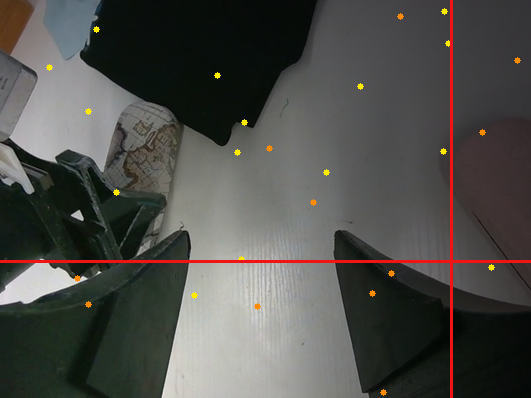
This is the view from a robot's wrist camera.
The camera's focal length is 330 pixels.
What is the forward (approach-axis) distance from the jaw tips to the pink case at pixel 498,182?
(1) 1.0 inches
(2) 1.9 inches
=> (2)
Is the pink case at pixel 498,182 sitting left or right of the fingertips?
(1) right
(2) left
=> (1)
